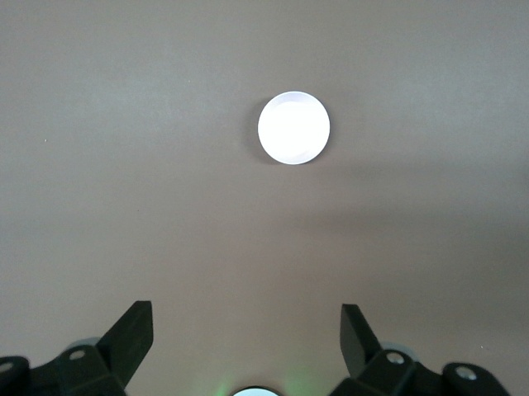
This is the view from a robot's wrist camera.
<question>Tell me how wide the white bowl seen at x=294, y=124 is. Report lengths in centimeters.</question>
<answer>12.4</answer>
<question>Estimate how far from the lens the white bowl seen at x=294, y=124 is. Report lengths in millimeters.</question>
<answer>565</answer>
